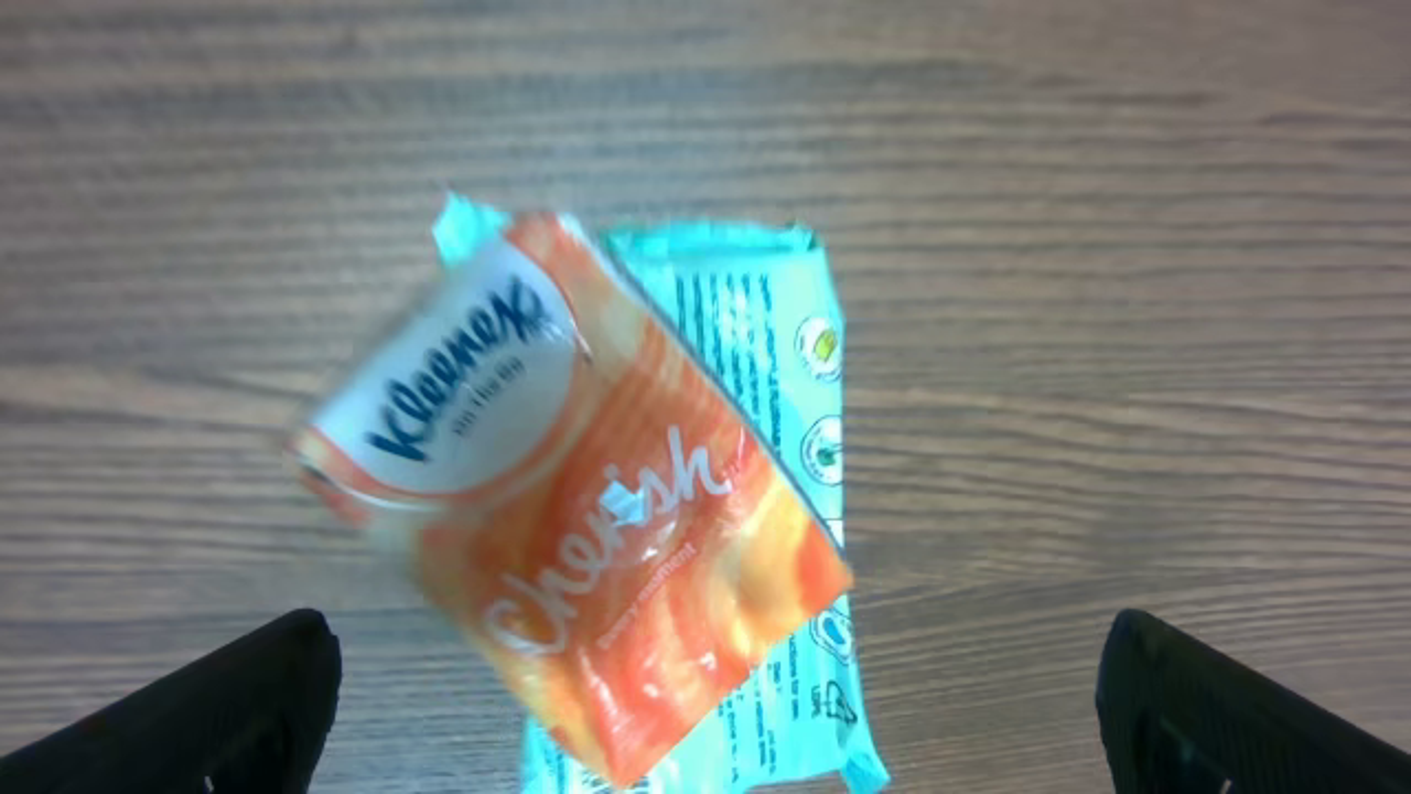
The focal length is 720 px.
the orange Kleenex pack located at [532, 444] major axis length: 0.073 m.
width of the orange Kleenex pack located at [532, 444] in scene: 0.050 m.
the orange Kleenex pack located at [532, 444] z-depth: 0.098 m.
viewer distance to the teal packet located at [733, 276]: 0.129 m.
